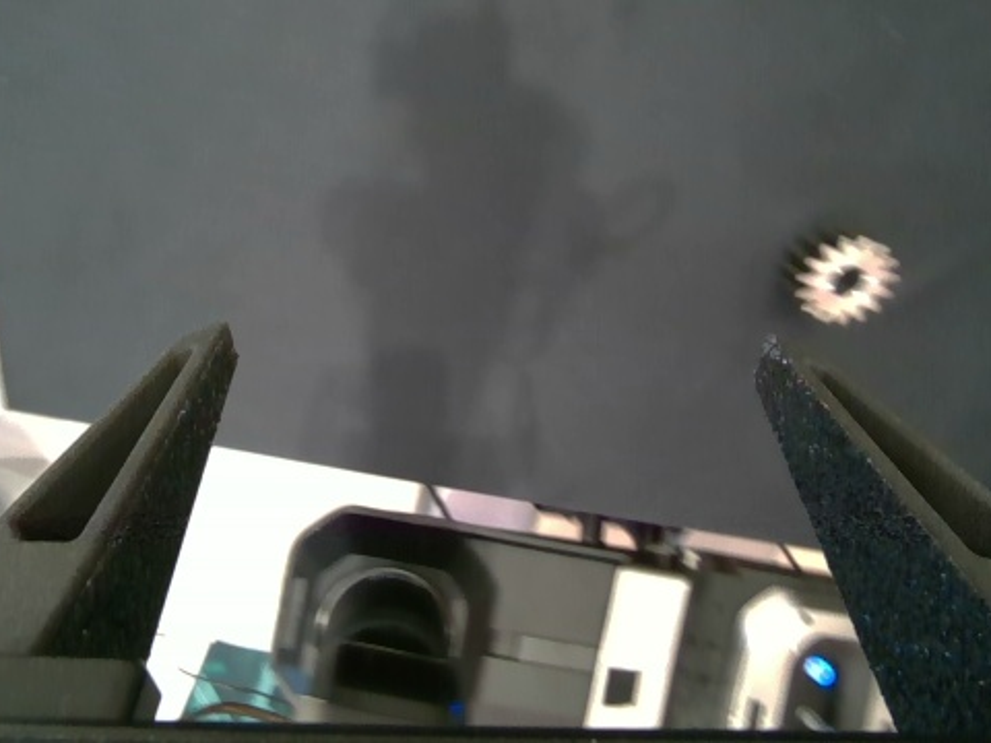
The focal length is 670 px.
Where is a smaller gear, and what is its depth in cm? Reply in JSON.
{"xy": [845, 271], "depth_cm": 31.9}
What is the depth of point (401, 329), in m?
0.358
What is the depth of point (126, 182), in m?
0.327
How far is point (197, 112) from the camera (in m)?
0.311
